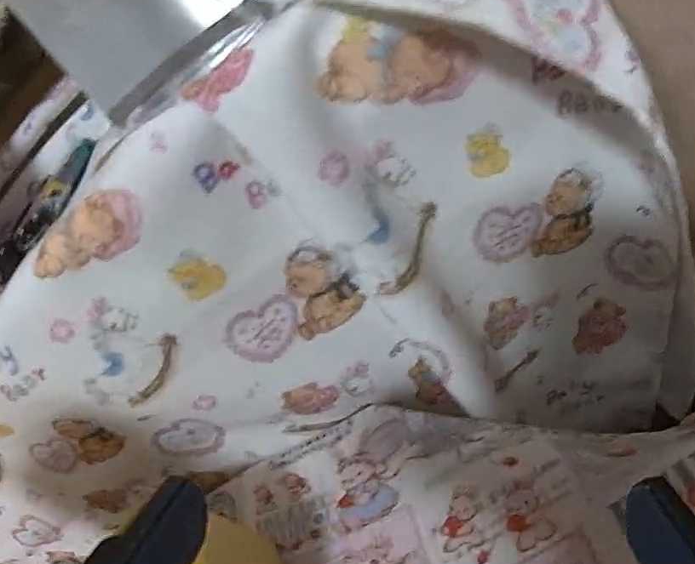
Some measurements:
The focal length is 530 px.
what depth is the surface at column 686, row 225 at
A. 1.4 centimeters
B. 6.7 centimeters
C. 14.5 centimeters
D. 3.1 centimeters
C
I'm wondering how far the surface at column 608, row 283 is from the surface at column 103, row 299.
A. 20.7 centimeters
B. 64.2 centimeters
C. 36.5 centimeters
A
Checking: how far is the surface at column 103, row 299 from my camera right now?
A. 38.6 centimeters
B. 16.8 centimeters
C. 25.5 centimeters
B
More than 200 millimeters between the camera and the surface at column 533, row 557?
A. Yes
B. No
B
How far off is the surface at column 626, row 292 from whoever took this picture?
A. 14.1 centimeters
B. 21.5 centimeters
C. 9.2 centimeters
B
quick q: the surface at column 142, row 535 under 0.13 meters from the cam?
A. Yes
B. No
A
